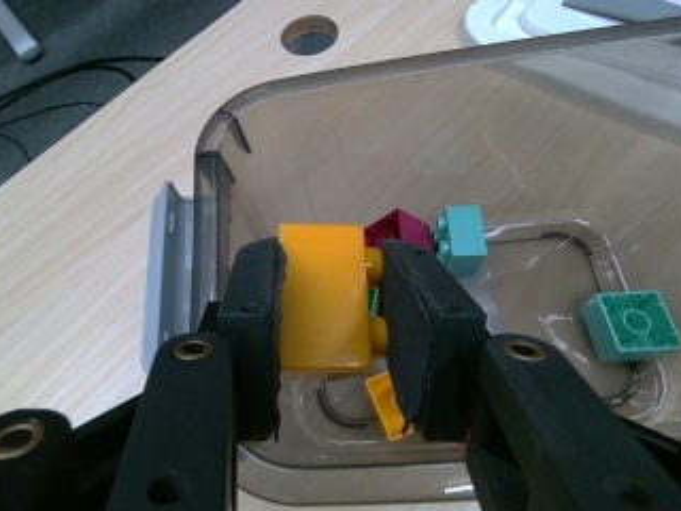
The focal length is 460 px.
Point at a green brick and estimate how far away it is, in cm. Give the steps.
Pixel: (635, 324)
Endpoints: (622, 293), (642, 360)
Size in the image = sqrt((642 - 622)**2 + (360 - 293)**2) = 70 px
Real size ~ 3.5 cm
Depth = focal length * real size / size in the image = 460 * 3.5 / 70 = 23.0 cm
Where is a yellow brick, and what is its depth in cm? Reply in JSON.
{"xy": [324, 292], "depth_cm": 10.4}
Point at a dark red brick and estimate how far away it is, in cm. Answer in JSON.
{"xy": [399, 226], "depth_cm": 26.9}
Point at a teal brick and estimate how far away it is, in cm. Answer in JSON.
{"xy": [460, 237], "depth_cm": 25.8}
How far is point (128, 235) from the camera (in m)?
0.34
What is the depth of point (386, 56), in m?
0.37
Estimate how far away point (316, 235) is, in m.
0.12
